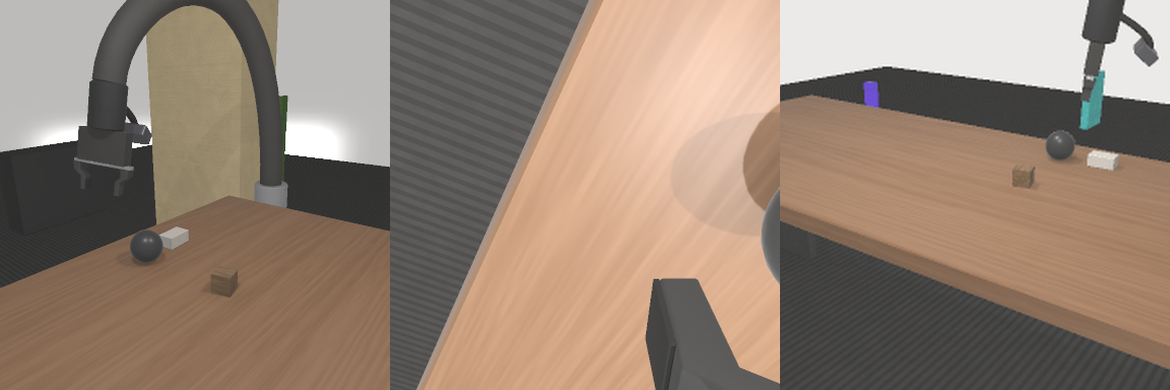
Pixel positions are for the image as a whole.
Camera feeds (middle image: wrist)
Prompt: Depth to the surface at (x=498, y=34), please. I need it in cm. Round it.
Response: Roughly 101 cm.

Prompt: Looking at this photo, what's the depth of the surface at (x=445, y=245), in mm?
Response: Roughly 1334 mm.

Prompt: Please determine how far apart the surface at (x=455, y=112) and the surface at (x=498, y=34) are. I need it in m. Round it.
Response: Roughly 0.19 m.

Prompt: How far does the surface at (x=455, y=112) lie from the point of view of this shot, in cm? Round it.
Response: Roughly 111 cm.

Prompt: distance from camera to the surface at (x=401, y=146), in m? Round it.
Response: Roughly 1.17 m.

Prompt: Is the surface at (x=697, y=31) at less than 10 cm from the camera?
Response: No.

